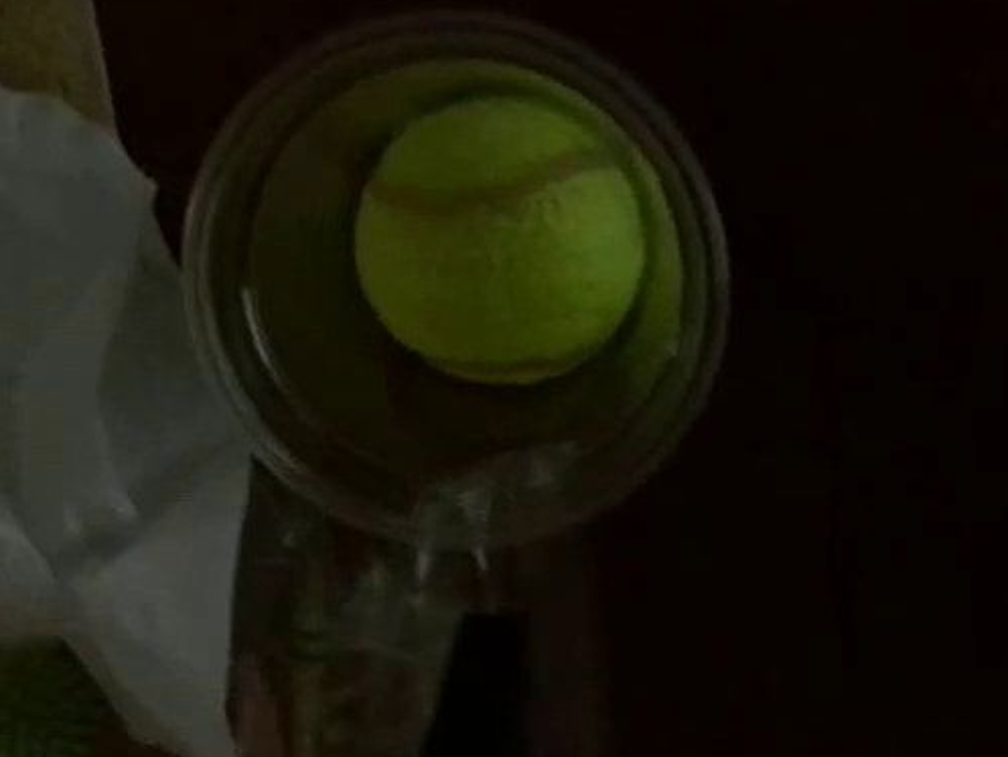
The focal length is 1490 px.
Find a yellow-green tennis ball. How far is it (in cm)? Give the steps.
Position in the image: (497, 205)
Edge pixels: (355, 239), (643, 239)
Size in the image = 643 - 355 = 288 px
Actual size: about 5.5 cm
Depth = focal length * actual size / size in the image = 1490 * 5.5 / 288 = 28.5 cm
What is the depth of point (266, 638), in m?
0.35
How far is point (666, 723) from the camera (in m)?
0.40
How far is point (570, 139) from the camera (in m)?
0.27
